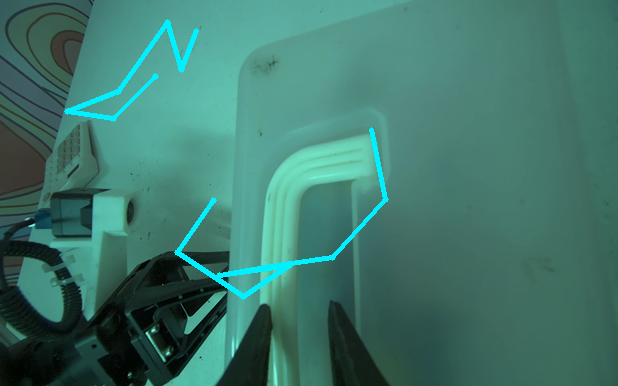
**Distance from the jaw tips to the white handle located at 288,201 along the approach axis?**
2.7 cm.

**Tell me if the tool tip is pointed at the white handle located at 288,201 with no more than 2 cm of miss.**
Nope.

